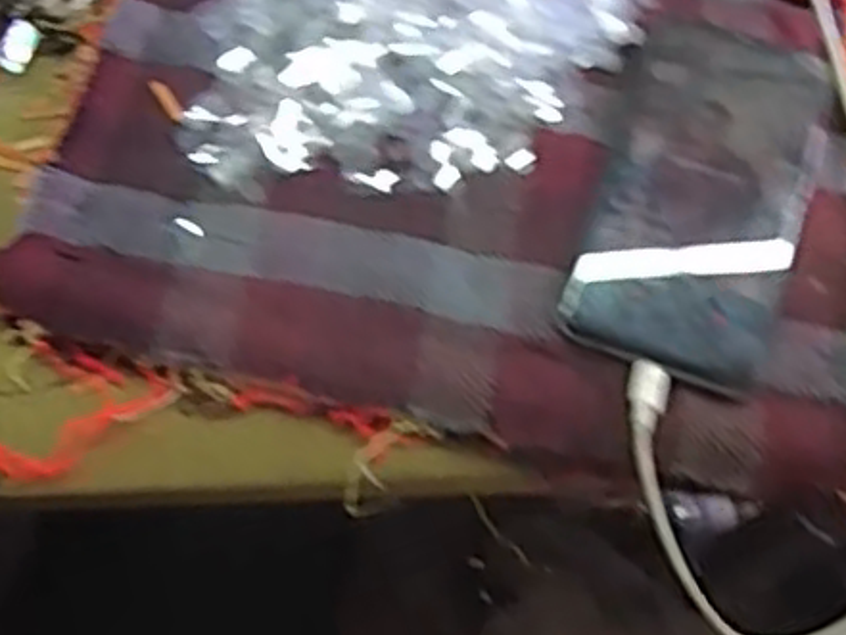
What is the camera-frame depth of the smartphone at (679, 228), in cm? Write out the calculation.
Edge pixels: (748, 35), (644, 361)
Real size parallel to the image plane ≈ 13.3 cm
Size in pixels = √((748 − 644)² + (361 − 35)²) = 342 px
Focal length ≈ 1150 px
Depth = focal length × real size / size in pixels = 1150 × 13.3 / 342 = 44.7 cm
